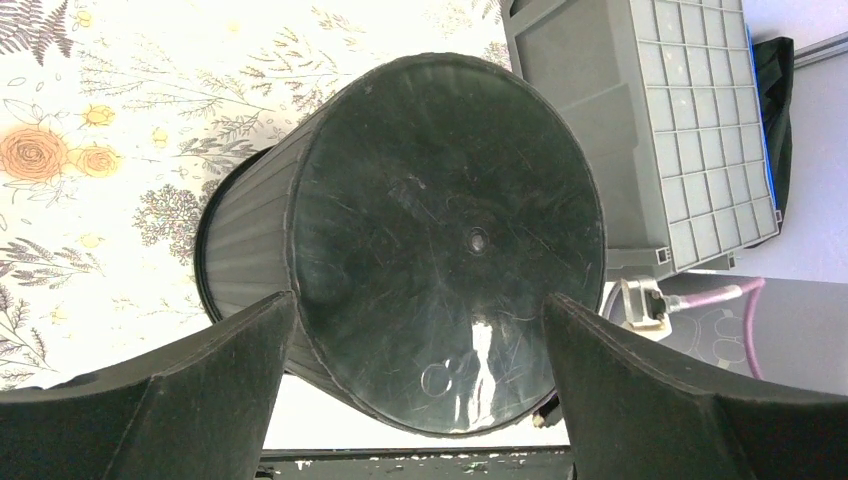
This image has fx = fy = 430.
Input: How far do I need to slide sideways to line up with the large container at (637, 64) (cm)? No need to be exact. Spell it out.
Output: Right twenty-three centimetres
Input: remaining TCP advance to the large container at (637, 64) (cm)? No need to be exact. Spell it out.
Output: Thirty-six centimetres
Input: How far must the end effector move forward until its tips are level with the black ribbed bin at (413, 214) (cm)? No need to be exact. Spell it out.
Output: Four centimetres
